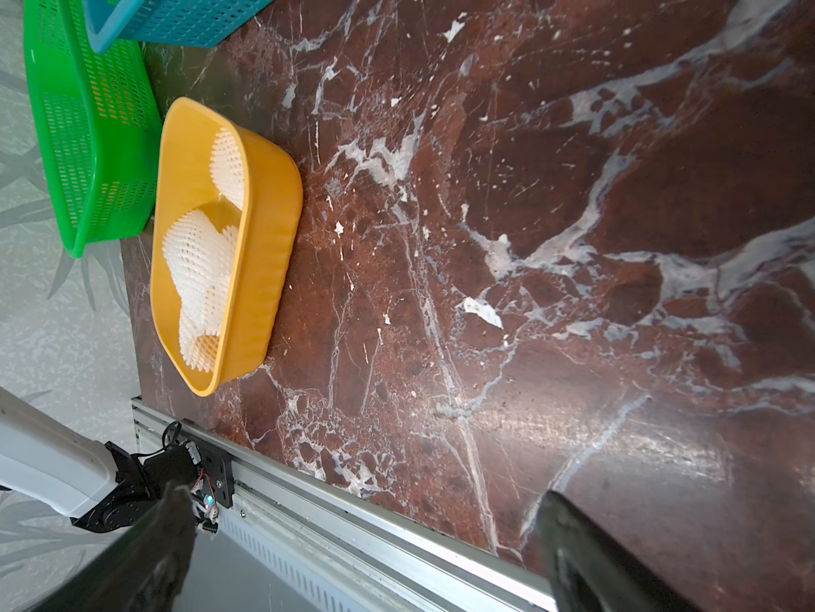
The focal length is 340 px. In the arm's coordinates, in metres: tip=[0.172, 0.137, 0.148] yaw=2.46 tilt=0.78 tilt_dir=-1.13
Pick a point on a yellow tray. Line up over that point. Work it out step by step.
Yellow tray: pixel (272, 179)
Where the gripper would land: (526, 372)
Offset right in the image ≈ -0.184 m
Offset up in the image ≈ 0.114 m
Image right, in the arm's axes = (cos(yaw), sin(yaw)) = (cos(2.46), sin(2.46)) = (-0.777, 0.630)
Image up, in the arm's axes = (-sin(yaw), cos(yaw)) = (-0.630, -0.777)
Move = offset right * image right + offset up * image up = -0.184 * (-0.777, 0.630) + 0.114 * (-0.630, -0.777) = (0.071, -0.204) m
New position = tip + move = (0.172, 0.137) + (0.071, -0.204) = (0.243, -0.067) m
Length of the move = sqrt(0.071^2 + (-0.204)^2) = 0.216 m
Lined up to begin with (within 0.02 m)? 0.216 >= 0.02, so no
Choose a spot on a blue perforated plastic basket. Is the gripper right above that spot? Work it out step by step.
Blue perforated plastic basket: pixel (174, 22)
Where the gripper would land: (526, 372)
Offset right in the image ≈ -0.291 m
Offset up in the image ≈ 0.247 m
Image right, in the arm's axes = (cos(yaw), sin(yaw)) = (cos(2.46), sin(2.46)) = (-0.777, 0.630)
Image up, in the arm's axes = (-sin(yaw), cos(yaw)) = (-0.630, -0.777)
Move = offset right * image right + offset up * image up = -0.291 * (-0.777, 0.630) + 0.247 * (-0.630, -0.777) = (0.070, -0.375) m
New position = tip + move = (0.172, 0.137) + (0.070, -0.375) = (0.242, -0.238) m
Length of the move = sqrt(0.070^2 + (-0.375)^2) = 0.381 m
Lined up (within 0.02 m)? 0.381 >= 0.02, so no
